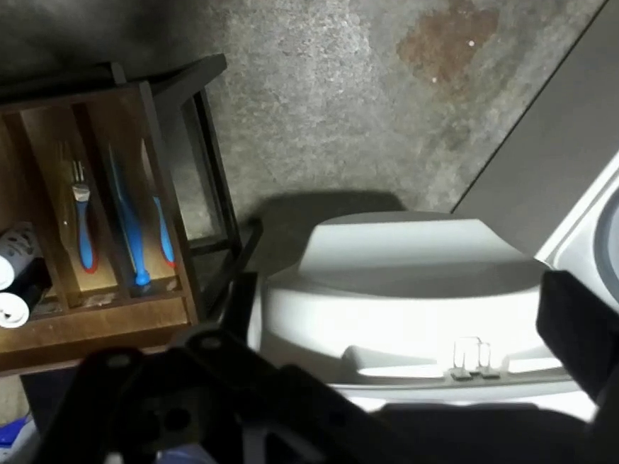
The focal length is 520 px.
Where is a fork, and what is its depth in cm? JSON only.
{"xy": [78, 188], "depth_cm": 56.9}
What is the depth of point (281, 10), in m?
1.190
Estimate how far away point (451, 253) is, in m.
0.743
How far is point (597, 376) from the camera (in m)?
0.130
